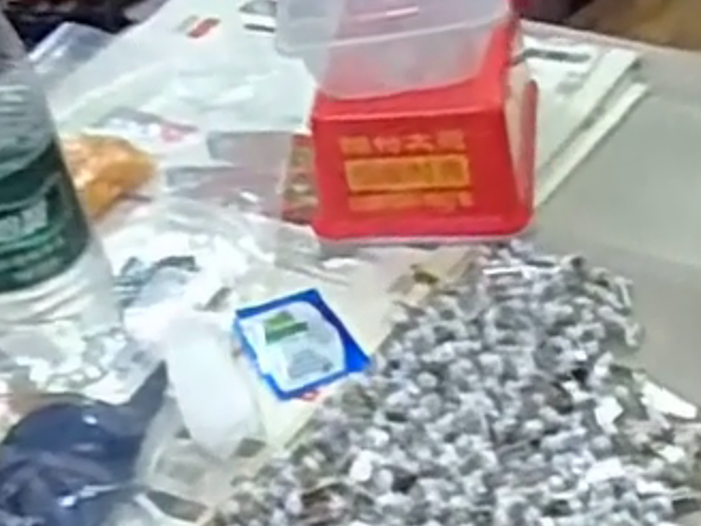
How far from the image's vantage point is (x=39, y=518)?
0.466 meters

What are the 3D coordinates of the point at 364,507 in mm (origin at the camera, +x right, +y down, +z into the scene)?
(6, 95, 471)

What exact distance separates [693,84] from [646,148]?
0.078 m

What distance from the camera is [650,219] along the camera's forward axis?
0.613 meters

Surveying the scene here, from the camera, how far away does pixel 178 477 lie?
1.697ft

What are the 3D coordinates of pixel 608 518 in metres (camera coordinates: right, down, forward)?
(0.098, 0.097, 0.456)

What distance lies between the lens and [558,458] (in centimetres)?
48.5

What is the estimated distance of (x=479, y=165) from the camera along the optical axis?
60.2cm

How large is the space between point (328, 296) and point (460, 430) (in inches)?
4.68

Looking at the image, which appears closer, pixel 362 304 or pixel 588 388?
pixel 588 388

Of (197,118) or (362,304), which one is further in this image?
(197,118)

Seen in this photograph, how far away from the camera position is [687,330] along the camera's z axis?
0.551 metres

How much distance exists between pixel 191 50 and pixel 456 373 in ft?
1.216

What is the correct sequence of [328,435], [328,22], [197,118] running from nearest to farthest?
[328,435] < [328,22] < [197,118]

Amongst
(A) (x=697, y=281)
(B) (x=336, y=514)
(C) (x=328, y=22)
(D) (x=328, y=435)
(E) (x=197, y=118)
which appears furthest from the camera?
(E) (x=197, y=118)

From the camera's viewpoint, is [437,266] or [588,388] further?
[437,266]

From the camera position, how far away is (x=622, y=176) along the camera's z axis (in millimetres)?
651

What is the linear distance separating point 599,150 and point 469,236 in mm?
113

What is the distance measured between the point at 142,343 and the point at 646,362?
23.5 centimetres

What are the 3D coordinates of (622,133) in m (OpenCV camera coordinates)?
(0.155, -0.074, 0.685)

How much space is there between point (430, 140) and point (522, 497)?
198 millimetres

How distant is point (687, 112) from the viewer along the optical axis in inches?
27.31

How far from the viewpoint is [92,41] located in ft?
2.673
